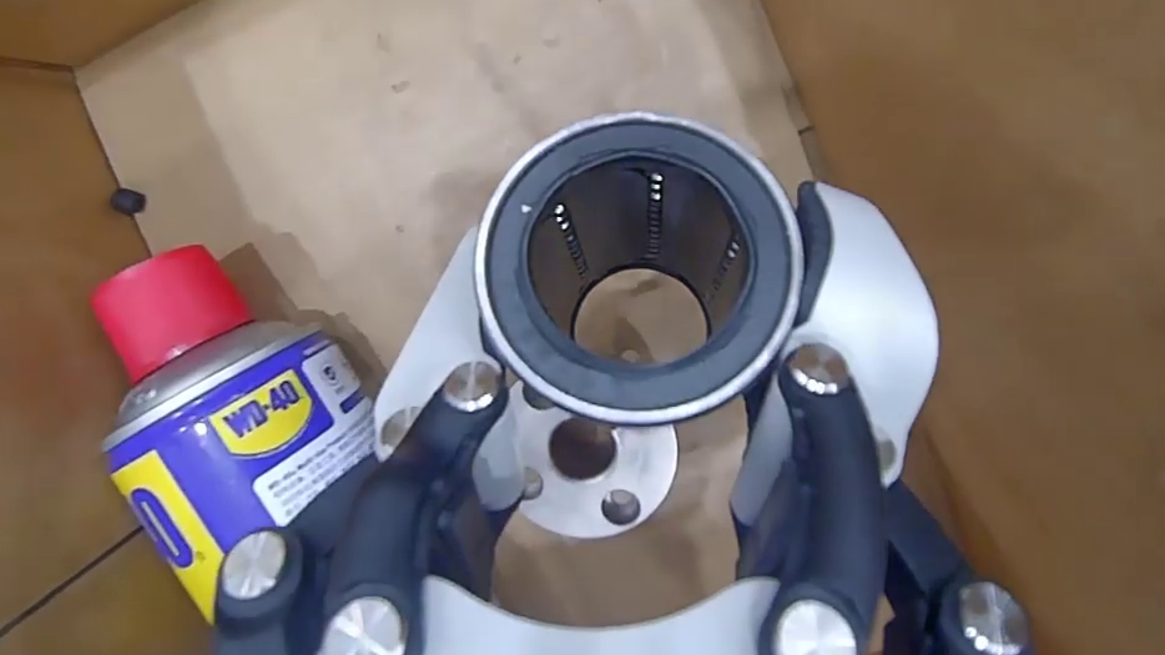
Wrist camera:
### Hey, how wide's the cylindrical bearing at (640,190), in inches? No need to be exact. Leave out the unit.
2

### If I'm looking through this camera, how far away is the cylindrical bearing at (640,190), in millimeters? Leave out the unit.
106

